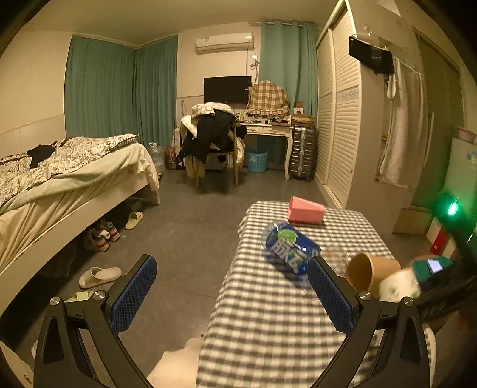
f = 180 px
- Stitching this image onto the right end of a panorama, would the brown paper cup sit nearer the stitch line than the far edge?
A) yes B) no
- B
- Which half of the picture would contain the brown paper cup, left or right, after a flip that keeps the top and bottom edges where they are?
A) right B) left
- B
